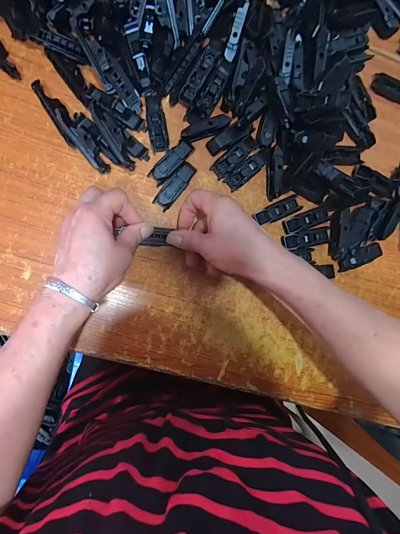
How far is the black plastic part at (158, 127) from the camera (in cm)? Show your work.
Edges: (151, 94), (161, 152)
Physical size ≈ 7.2 cm
Apparent size = √((161 - 151)² + (152 - 94)²) = 59 px
Focal length ≈ 280 px
Depth = focal length · physical size / apparent size = 280 · 7.2 / 59 = 34.2 cm
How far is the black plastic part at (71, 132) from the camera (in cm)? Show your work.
Edges: (31, 86), (108, 171)
Physical size ≈ 13.3 cm
Apparent size = √((108 - 31)² + (171 - 86)²) = 115 px
Depth = focal length · physical size / apparent size = 280 · 13.3 / 115 = 32.4 cm
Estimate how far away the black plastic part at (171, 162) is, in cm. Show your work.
Edges: (153, 179), (189, 143)
Physical size ≈ 6.3 cm
Apparent size = √((189 - 153)² + (179 - 143)²) = 51 px
Depth = focal length · physical size / apparent size = 280 · 6.3 / 51 = 34.6 cm
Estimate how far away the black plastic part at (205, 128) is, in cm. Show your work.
Edges: (180, 136), (231, 120)
Physical size ≈ 6.5 cm
Apparent size = √((231 - 180)² + (136 - 120)²) = 53 px
Depth = focal length · physical size / apparent size = 280 · 6.5 / 53 = 34.3 cm
